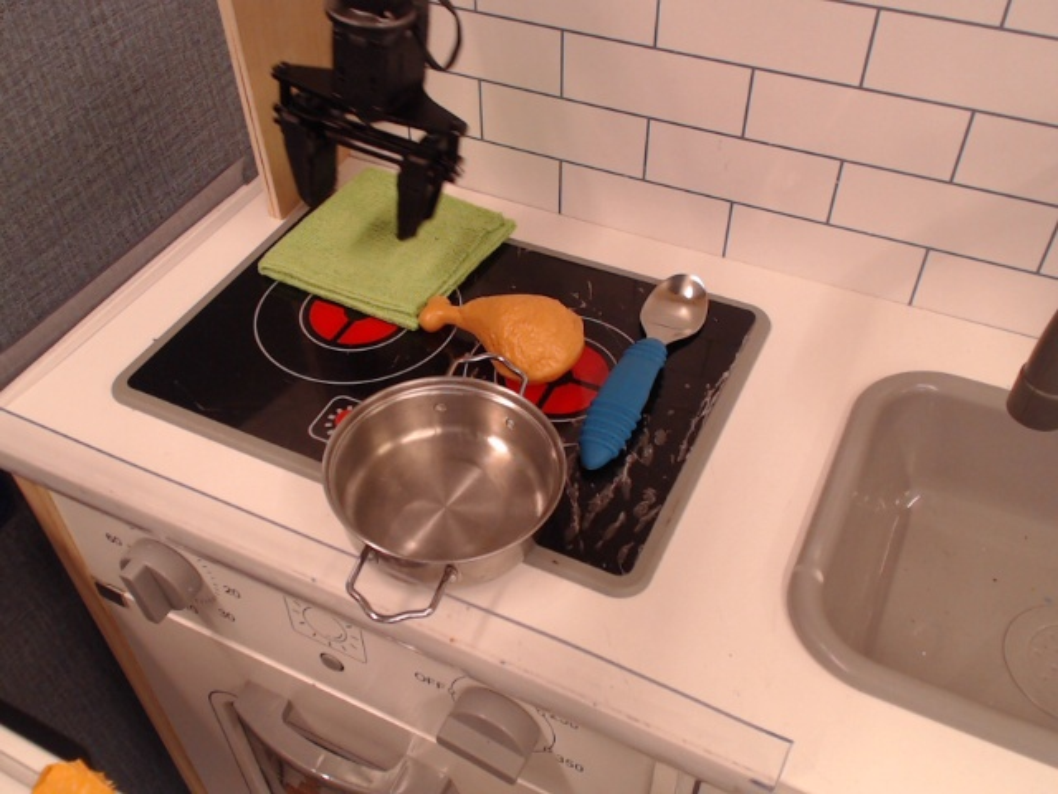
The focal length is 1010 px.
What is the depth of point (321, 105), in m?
0.50
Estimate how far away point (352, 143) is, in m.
0.49
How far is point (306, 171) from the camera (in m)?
0.50
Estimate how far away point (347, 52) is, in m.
0.45
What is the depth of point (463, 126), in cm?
46.9
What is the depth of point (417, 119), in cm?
46.9
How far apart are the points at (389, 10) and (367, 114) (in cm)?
5.1
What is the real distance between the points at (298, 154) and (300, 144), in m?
0.006
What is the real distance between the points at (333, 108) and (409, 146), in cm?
5.1
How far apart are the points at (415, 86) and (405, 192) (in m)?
0.05
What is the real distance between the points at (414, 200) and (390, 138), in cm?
3.3
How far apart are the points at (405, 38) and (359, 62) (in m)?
0.03
